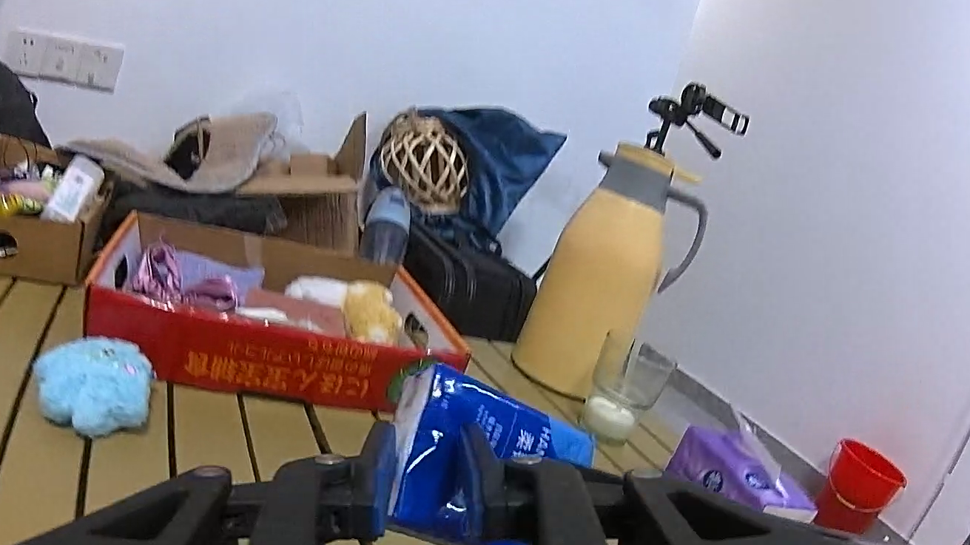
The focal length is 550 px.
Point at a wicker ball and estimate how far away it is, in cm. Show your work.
Position in the image: (422, 158)
Edge pixels: (388, 126), (463, 196)
Apparent span = sqrt((463 - 388)**2 + (196 - 126)**2) = 103 px
Actual span ~ 21.3 cm
Distance from the camera = focal length * actual span / apparent span = 550 * 21.3 / 103 = 113.7 cm
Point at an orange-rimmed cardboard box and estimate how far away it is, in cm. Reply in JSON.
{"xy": [192, 344], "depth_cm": 39.3}
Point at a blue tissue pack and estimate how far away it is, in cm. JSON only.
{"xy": [439, 398], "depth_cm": 15.8}
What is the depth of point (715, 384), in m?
2.132
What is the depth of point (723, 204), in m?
2.178
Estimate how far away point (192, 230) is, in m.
0.570
